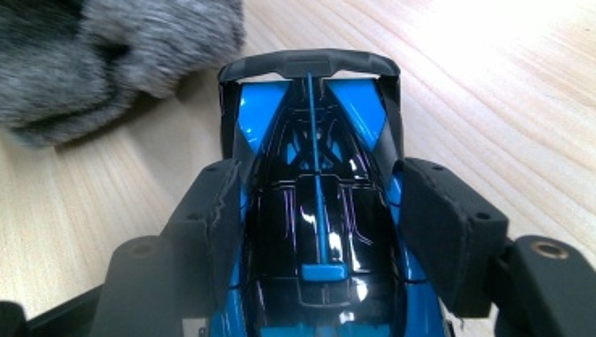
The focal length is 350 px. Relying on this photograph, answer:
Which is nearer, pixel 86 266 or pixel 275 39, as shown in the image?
pixel 86 266

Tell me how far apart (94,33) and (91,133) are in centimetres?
4.8

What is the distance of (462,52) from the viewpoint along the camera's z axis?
0.18m

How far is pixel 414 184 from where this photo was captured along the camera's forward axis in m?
0.09

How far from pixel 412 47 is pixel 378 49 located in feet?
0.06

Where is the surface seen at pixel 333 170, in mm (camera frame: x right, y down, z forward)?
(10, 0, 97)

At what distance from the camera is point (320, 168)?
9.7 centimetres

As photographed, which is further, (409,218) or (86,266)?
(86,266)

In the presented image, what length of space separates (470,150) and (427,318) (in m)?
0.09

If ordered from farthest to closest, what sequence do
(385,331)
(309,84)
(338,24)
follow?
(338,24), (309,84), (385,331)

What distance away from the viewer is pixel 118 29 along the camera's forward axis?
0.14m

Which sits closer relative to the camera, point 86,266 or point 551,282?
point 551,282

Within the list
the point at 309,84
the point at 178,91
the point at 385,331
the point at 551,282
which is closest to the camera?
the point at 551,282

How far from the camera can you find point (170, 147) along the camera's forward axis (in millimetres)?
156

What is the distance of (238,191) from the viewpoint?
8.9 centimetres

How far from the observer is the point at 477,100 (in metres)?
0.16

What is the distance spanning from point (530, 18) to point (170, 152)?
20.5cm

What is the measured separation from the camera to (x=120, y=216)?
0.14 metres

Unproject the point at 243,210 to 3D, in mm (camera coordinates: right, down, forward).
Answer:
(-15, 11, 96)

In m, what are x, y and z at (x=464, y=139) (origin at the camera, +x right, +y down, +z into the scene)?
(0.072, -0.013, 0.152)

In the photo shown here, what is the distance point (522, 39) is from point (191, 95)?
0.17m

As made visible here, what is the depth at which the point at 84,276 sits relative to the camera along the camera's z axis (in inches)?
4.94

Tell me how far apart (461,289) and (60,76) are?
16.2cm
